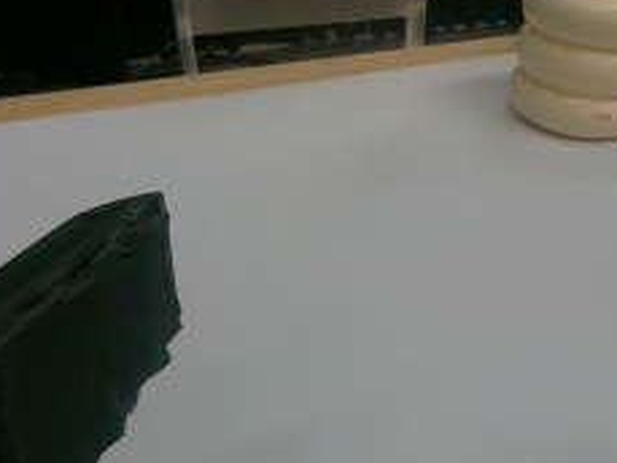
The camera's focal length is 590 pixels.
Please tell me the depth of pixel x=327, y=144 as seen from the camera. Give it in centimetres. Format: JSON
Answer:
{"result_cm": 38.8}
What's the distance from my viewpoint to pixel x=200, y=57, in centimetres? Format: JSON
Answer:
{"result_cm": 216.1}
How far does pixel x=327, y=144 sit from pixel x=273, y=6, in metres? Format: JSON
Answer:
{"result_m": 1.502}
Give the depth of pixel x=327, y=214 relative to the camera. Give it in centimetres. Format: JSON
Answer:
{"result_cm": 32.2}
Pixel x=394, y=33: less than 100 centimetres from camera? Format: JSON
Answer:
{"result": false}
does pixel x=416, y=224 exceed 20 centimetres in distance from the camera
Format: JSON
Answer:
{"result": true}
